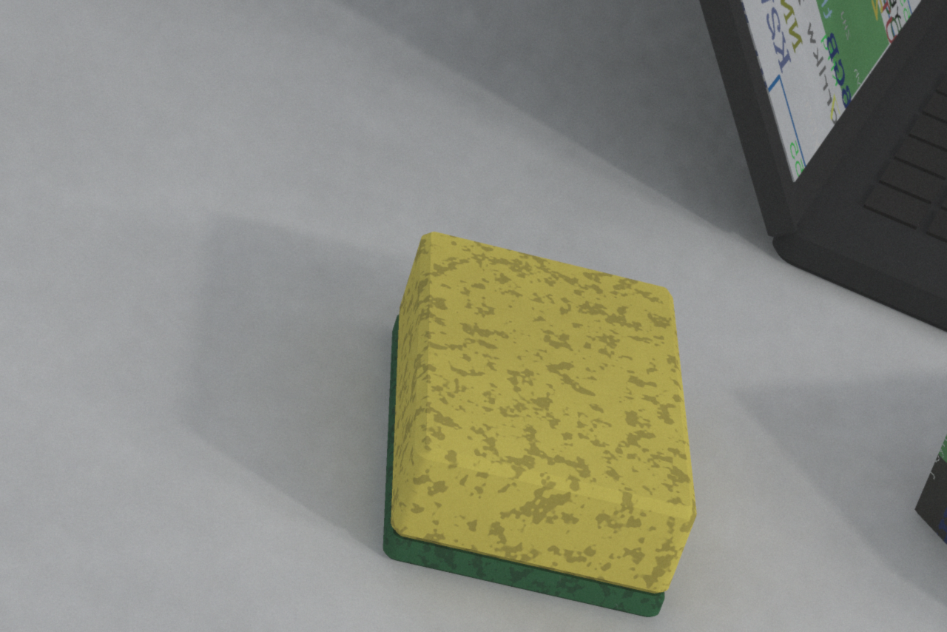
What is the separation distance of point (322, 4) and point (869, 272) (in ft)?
0.606

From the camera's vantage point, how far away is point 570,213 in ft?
2.738

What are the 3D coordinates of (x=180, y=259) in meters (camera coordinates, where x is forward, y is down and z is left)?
(0.758, -0.014, 0.072)

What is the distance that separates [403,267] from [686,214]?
104mm

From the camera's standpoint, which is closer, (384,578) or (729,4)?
(384,578)

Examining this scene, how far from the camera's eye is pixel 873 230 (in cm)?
84.9

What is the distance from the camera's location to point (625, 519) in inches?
26.31

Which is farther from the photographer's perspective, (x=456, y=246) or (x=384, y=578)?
(x=456, y=246)

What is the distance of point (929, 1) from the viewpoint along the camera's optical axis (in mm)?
987

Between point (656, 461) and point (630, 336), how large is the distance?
5.2cm

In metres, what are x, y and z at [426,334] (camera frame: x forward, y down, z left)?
(0.701, 0.004, 0.011)

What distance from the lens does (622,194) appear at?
85.2cm

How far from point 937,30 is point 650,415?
325 millimetres

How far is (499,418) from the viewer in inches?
26.70

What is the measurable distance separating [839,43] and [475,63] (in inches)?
4.18

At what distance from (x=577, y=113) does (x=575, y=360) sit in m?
0.192

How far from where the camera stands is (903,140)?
0.904 m

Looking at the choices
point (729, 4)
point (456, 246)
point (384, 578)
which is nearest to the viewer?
point (384, 578)

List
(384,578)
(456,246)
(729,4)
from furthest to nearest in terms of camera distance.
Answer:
(729,4)
(456,246)
(384,578)

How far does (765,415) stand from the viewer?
772 millimetres

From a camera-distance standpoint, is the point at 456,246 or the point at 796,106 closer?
the point at 456,246

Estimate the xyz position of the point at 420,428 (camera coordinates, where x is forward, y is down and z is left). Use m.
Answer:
(0.668, 0.025, 0.012)

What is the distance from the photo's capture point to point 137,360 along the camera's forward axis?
71.4cm
